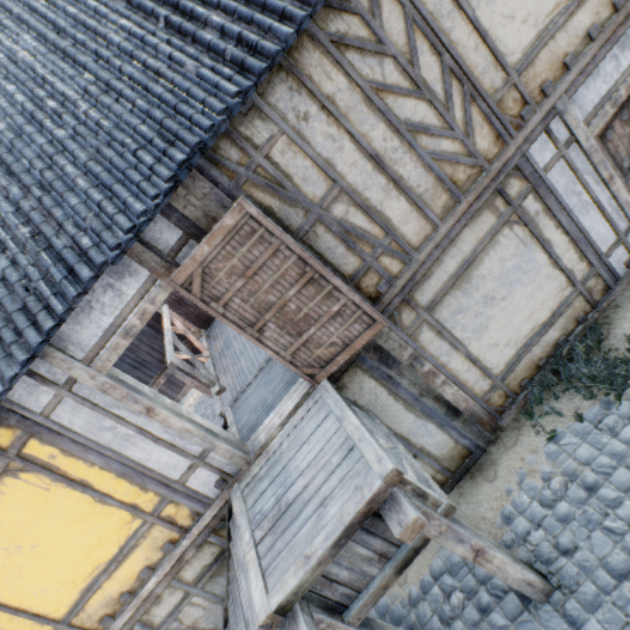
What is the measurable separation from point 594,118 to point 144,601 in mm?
8417

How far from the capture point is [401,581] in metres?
6.75

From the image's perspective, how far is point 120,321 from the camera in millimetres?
4641

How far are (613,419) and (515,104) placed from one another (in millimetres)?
4120

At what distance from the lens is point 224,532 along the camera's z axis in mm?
5916

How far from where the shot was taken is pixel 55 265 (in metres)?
4.03

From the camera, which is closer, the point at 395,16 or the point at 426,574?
the point at 395,16

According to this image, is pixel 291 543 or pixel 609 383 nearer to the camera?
pixel 291 543

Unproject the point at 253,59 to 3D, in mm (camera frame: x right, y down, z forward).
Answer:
(-537, -2215, 3822)

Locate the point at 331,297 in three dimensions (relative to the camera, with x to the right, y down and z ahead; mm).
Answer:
(167, -197, 4952)

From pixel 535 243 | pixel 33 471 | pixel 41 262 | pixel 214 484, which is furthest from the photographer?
pixel 535 243

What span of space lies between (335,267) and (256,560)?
10.5 ft

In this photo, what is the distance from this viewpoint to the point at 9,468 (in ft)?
15.7

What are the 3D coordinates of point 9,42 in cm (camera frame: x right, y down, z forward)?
(-364, -323, 511)

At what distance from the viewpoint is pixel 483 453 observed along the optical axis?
6.94 metres

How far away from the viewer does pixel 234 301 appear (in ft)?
15.7

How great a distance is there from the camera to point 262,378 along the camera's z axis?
705 centimetres

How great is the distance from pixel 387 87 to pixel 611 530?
5521mm

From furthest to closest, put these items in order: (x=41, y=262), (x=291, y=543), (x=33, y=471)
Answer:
(x=33, y=471) > (x=291, y=543) > (x=41, y=262)

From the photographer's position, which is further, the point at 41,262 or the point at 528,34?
the point at 528,34

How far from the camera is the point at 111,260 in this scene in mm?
3846

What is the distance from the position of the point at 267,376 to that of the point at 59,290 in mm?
3574

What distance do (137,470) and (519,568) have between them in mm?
4372
